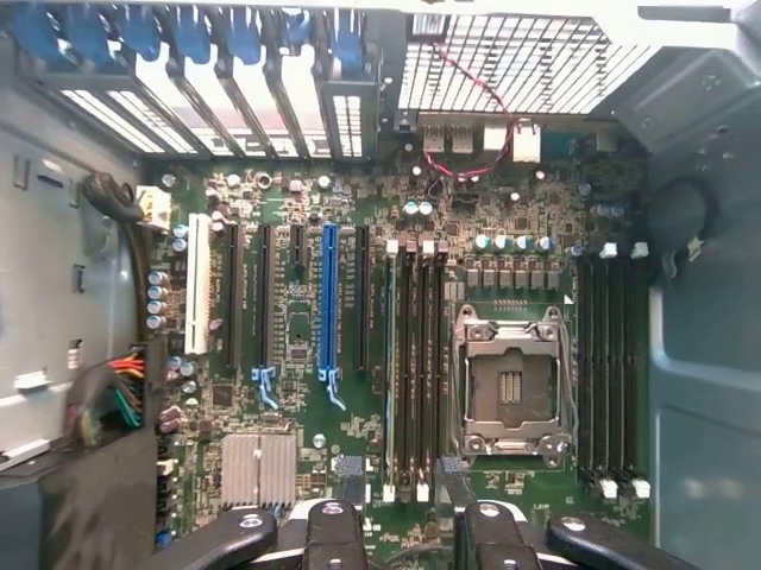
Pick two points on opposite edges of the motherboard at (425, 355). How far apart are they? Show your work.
True size ≈ 30.3 cm
Opposite edges: (172, 358), (646, 353)
Size in pixels = √((646 - 172)² + (358 - 353)²) = 474 px
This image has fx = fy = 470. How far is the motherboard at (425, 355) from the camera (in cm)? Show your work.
Distance = focal length × true size / size in pixels = 470 × 30.3 / 474 = 30.0 cm
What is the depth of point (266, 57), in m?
0.19
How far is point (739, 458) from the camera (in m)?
0.23
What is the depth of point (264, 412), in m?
0.29
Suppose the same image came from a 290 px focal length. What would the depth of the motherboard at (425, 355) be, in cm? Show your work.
Distance = focal length × true size / size in pixels = 290 × 30.3 / 474 = 18.5 cm
